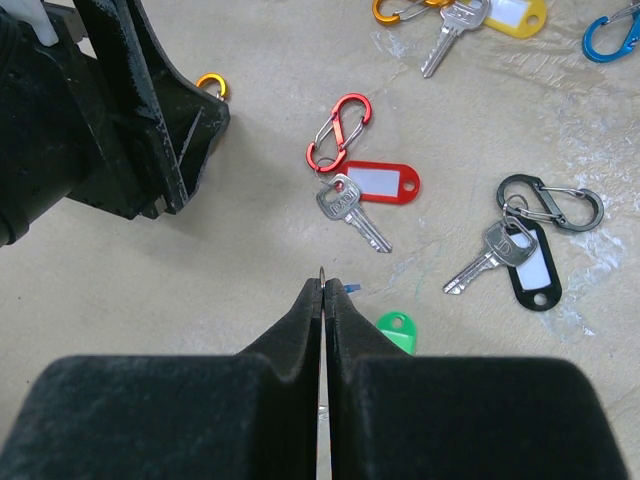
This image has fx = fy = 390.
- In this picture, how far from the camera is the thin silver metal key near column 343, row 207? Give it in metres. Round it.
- About 0.23 m from the camera.
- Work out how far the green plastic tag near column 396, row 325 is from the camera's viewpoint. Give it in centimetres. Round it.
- Somewhere near 22 cm.
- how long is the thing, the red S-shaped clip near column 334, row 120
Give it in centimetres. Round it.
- 5 cm end to end.
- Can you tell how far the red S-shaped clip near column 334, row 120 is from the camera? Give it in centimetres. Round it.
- 23 cm or so.
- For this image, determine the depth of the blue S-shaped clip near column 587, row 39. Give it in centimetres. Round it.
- About 20 cm from the camera.
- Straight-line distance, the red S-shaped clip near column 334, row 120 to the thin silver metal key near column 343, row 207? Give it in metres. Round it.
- Around 0.05 m.
